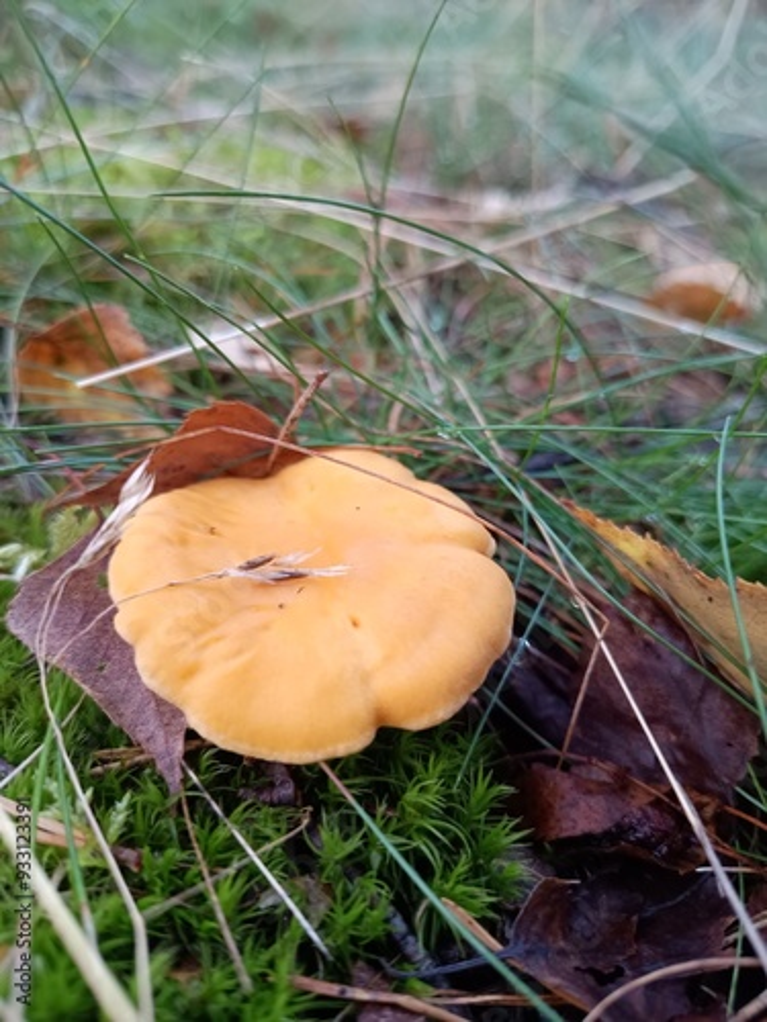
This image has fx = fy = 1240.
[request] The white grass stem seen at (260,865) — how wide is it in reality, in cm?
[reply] 0.1 cm
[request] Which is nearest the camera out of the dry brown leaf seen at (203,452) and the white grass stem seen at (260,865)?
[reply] the white grass stem
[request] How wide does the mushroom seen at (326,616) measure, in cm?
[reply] 5.1 cm
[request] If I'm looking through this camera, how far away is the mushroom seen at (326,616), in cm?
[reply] 16.1 cm
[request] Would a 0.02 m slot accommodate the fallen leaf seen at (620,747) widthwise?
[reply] no
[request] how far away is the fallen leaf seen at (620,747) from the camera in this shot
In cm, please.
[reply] 17.8 cm
